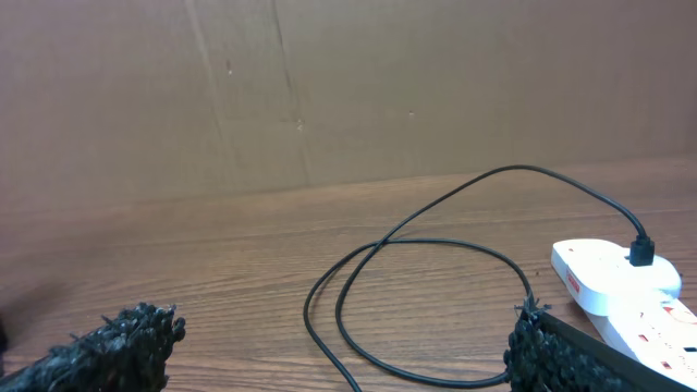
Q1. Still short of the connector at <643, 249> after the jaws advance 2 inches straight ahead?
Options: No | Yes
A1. Yes

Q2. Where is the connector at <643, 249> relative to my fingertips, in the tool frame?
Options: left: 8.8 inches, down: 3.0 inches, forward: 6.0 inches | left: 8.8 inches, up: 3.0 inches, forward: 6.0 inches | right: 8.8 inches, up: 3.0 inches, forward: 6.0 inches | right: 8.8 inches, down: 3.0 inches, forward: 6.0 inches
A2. right: 8.8 inches, down: 3.0 inches, forward: 6.0 inches

